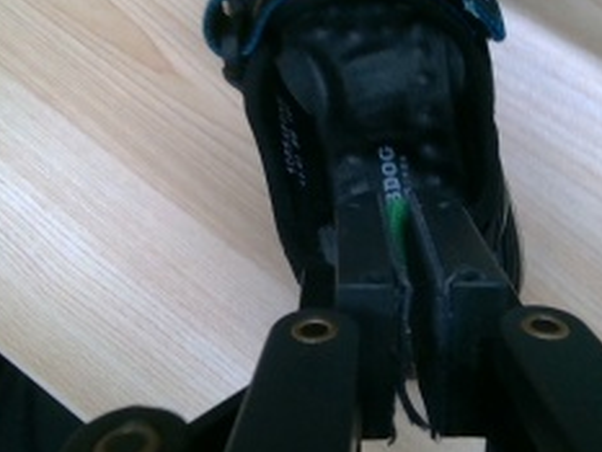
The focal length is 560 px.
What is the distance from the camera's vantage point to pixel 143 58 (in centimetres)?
21.8

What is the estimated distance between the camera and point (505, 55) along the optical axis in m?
0.199

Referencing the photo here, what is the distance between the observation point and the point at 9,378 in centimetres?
29.4

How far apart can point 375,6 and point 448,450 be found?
15.1 cm

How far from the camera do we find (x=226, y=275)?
0.209 meters

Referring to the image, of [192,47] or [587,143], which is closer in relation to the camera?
[587,143]

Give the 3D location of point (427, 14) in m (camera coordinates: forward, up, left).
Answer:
(0.113, 0.044, -0.026)

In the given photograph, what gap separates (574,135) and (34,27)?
21.0 centimetres

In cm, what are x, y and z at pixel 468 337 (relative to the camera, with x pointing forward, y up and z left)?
(7.6, -1.5, -2.3)

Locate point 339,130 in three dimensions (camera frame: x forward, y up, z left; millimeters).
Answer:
(121, 21, -9)

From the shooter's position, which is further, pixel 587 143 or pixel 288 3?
pixel 587 143

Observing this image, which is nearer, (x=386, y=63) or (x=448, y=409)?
(x=448, y=409)

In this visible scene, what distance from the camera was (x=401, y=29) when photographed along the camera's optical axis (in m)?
0.118

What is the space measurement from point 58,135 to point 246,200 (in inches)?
3.05

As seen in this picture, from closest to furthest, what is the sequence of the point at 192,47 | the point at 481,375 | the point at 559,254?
the point at 481,375, the point at 559,254, the point at 192,47

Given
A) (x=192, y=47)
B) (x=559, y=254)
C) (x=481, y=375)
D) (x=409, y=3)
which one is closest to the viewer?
(x=481, y=375)

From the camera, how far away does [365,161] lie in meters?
0.122

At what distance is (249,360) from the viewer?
20.6 centimetres

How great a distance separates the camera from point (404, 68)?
4.68 inches

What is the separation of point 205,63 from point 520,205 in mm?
129

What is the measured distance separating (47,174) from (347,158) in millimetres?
144

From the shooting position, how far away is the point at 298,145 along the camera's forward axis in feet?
0.422
